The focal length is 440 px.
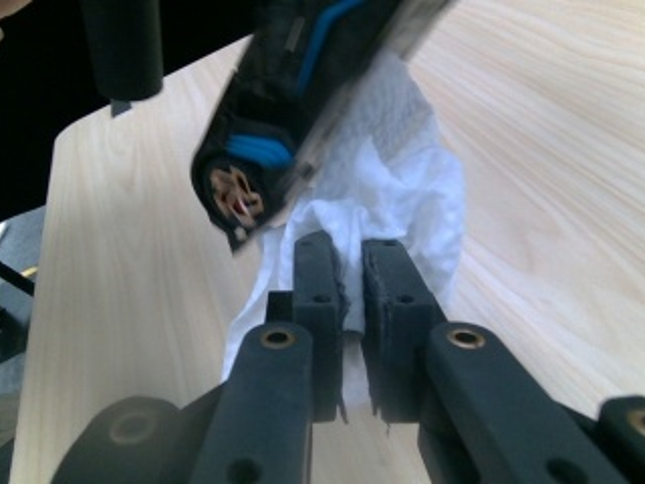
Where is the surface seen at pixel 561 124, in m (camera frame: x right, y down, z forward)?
(0.124, -0.061, 0.231)

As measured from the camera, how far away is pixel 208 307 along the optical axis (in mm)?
217

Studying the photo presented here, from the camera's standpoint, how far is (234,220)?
0.390 ft

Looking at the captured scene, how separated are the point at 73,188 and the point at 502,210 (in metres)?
0.312

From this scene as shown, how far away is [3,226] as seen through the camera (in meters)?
1.604

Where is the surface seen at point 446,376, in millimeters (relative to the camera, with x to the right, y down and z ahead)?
(18, 19, 64)

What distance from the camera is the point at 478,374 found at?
0.201 ft

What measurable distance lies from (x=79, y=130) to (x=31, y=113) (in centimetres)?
79.2

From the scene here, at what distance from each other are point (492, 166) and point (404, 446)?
0.144 m

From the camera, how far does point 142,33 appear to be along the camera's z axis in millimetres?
141

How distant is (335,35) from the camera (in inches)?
3.32

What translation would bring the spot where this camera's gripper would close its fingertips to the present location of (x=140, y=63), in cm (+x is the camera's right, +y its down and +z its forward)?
(-6.7, -6.7, 3.3)

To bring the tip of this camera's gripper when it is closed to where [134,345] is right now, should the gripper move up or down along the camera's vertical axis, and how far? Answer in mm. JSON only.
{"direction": "down", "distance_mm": 45}

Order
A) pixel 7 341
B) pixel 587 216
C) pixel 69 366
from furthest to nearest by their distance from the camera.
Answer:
pixel 7 341, pixel 69 366, pixel 587 216

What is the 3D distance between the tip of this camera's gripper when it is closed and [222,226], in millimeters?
35

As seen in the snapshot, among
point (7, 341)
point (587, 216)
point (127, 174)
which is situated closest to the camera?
point (587, 216)

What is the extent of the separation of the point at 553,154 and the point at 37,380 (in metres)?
0.284

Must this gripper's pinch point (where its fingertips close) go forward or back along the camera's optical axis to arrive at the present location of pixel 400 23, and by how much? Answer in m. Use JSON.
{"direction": "back", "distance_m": 0.029}

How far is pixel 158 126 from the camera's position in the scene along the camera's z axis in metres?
0.367

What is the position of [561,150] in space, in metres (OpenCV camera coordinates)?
(0.118, -0.045, 0.220)

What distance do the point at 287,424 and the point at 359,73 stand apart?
66mm

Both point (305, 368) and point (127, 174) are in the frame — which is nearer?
point (305, 368)

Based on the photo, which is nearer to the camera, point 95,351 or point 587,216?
point 587,216

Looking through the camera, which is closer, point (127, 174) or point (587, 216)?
point (587, 216)

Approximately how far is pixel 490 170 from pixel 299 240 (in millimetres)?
161

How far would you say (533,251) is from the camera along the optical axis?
18.7 centimetres

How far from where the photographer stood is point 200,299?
0.727 ft
